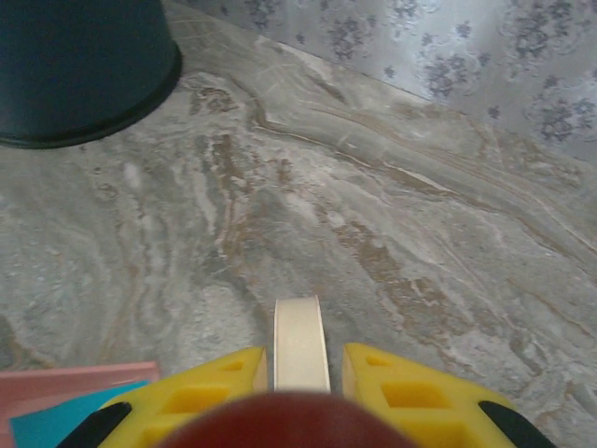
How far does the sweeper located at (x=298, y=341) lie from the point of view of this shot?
Approximately 16.1 cm
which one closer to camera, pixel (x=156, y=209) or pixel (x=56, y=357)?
Pixel (x=56, y=357)
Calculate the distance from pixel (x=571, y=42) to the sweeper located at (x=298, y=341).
Approximately 32.4 cm
